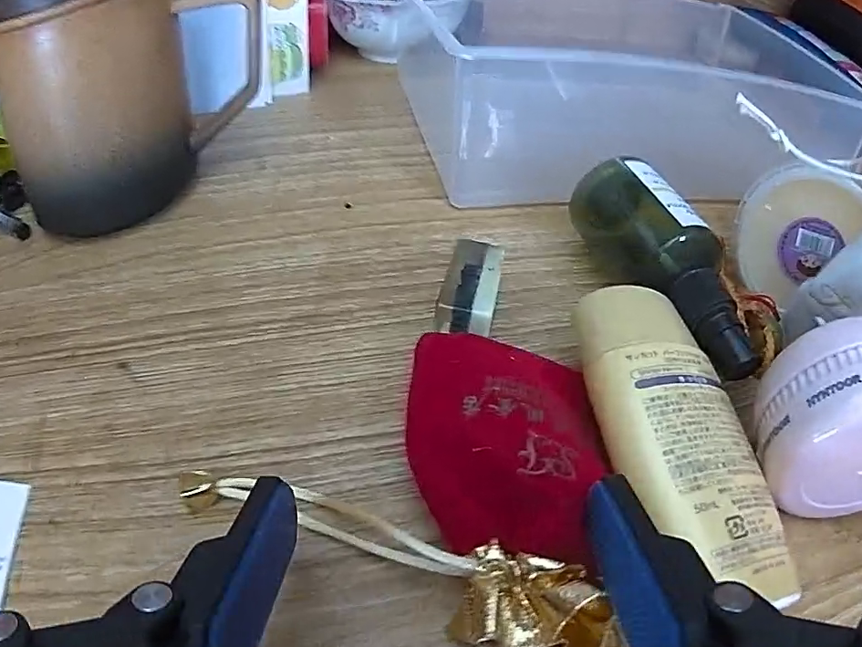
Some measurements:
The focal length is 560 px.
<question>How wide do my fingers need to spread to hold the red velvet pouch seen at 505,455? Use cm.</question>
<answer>5.0 centimetres</answer>
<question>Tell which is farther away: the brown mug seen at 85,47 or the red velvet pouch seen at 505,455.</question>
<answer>the brown mug</answer>
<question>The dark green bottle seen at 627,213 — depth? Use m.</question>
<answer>0.192 metres</answer>
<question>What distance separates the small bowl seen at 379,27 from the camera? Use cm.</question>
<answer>30.9 centimetres</answer>
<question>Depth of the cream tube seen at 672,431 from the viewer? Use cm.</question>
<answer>13.1 centimetres</answer>
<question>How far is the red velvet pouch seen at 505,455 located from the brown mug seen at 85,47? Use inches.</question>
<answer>7.6 inches</answer>
